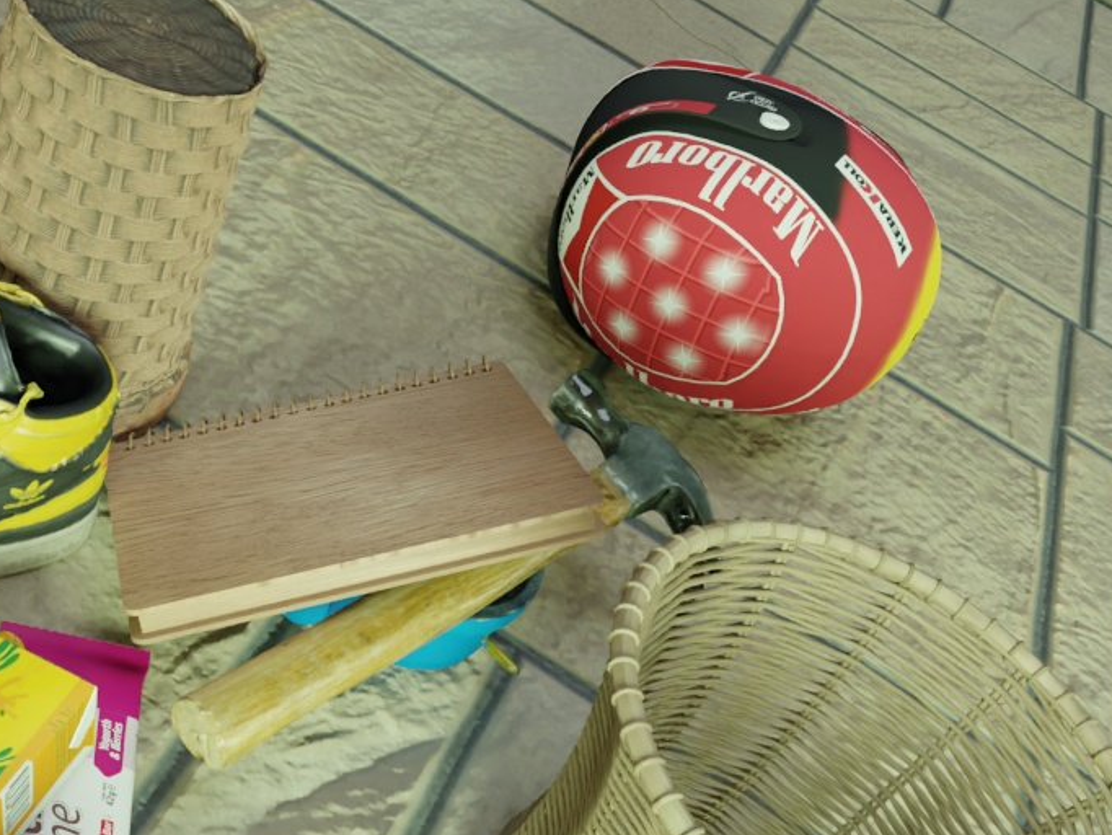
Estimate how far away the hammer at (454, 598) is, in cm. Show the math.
Edge pixels: (170, 720), (686, 460)
Actual size parallel to the image plane ~ 26.8 cm
Size in pixels = sqrt((686 - 170)**2 + (720 - 460)**2) = 578 px
Focal length ~ 1500 px
Distance from the camera = focal length * actual size / size in pixels = 1500 * 26.8 / 578 = 69.6 cm
